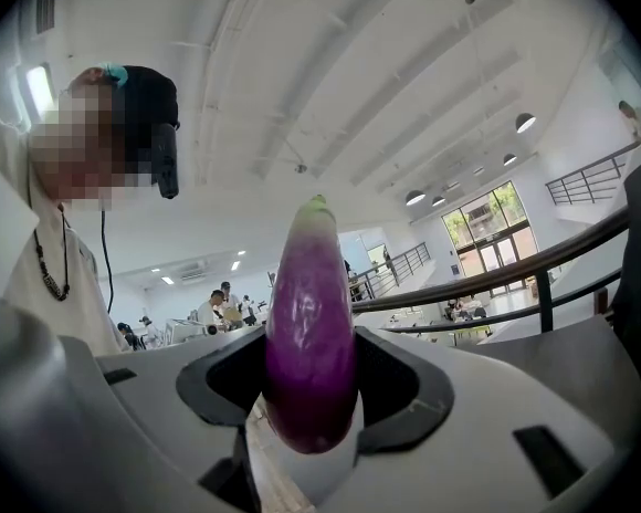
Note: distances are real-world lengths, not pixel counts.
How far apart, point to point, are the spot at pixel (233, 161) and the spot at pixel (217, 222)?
106.9cm
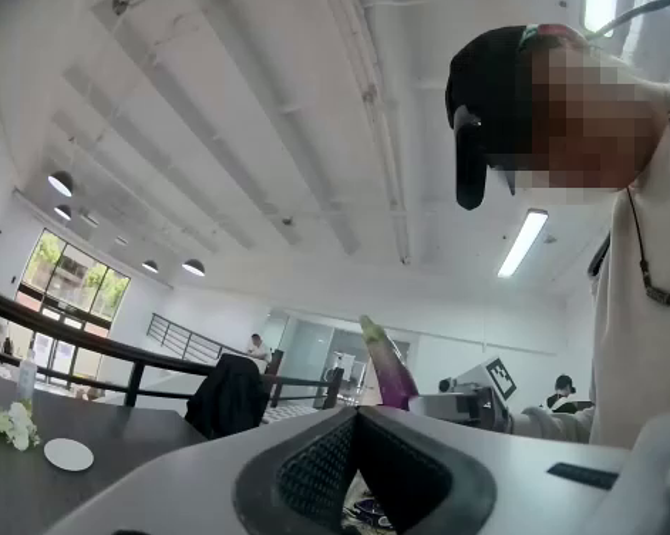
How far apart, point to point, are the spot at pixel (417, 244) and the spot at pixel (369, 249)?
106.1cm
